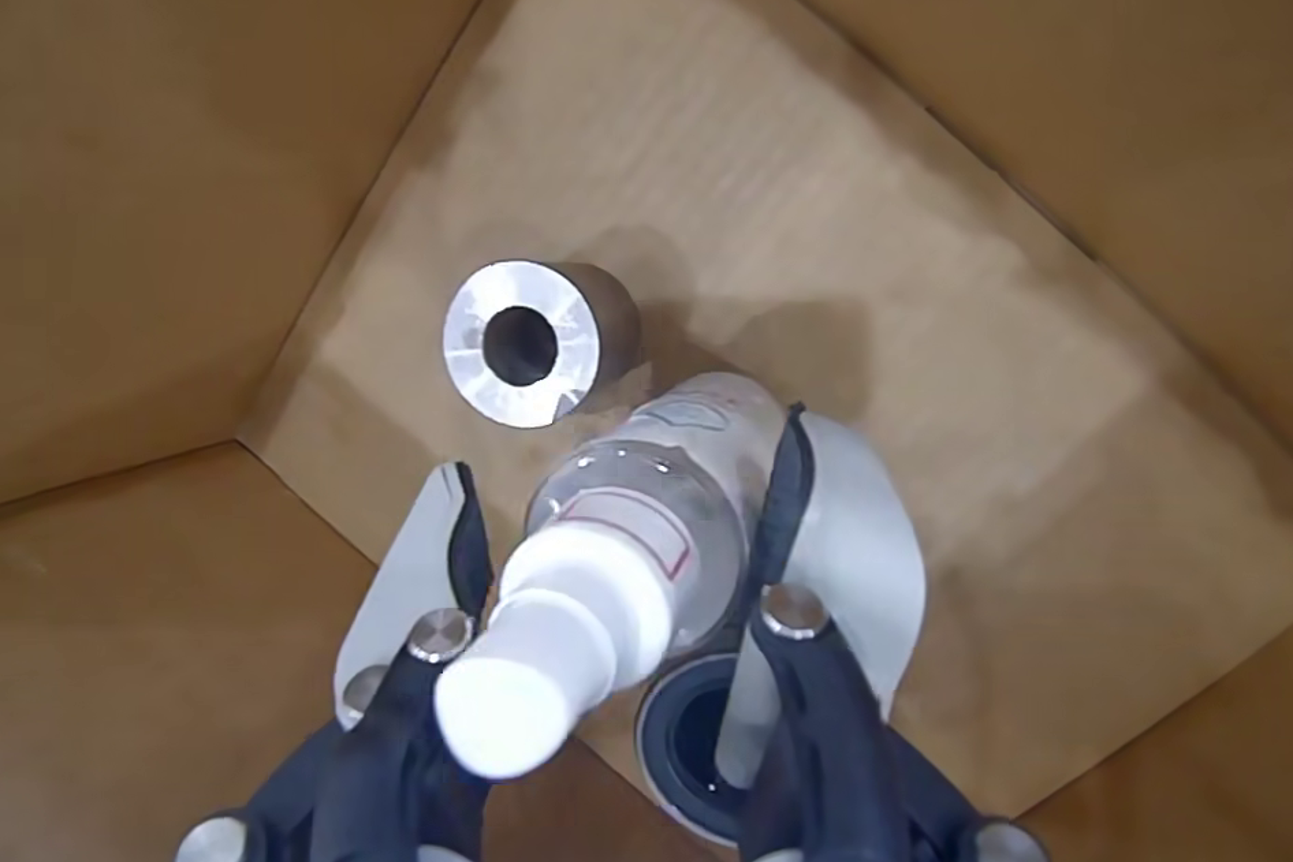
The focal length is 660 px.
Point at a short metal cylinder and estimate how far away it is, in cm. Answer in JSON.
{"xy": [521, 344], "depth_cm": 15.5}
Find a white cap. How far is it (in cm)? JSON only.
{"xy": [532, 687], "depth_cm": 7.4}
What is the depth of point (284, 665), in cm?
18.1
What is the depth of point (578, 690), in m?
0.08
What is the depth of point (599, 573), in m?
0.09
